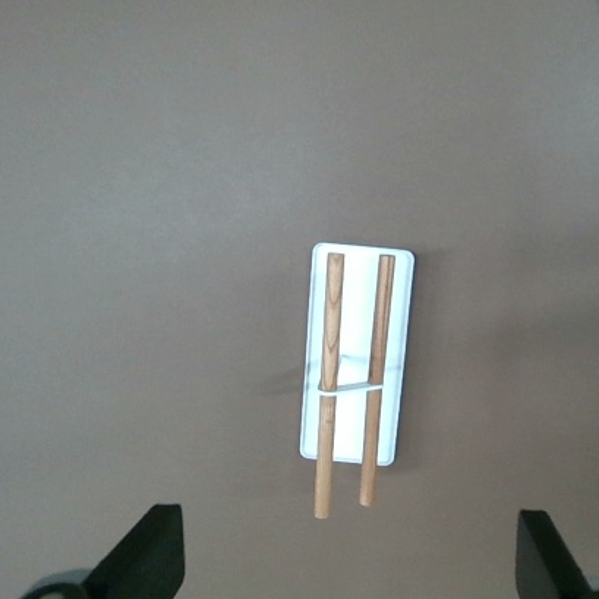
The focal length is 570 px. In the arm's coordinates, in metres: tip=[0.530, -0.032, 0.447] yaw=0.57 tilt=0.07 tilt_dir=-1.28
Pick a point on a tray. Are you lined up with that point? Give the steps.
Tray: at (356, 321)
Going straight down, the gripper lands at: (383, 334)
Error right in the picture: about -0.029 m
Error up in the picture: about 0.002 m
Picture right, in the arm's axes = (cos(yaw), sin(yaw)) = (cos(0.57), sin(0.57)) = (0.842, 0.540)
Picture up, in the arm's axes = (-sin(yaw), cos(yaw)) = (-0.540, 0.842)
Move = error right * picture right + error up * picture up = -0.029 * (0.842, 0.540) + 0.002 * (-0.540, 0.842) = (-0.025, -0.014) m
Target = tip + move = (0.530, -0.032) + (-0.025, -0.014) = (0.505, -0.046) m
Distance to move = sqrt((-0.025)^2 + (-0.014)^2) = 0.029 m
Lined up (within 0.02 m)? 0.029 >= 0.02, so no
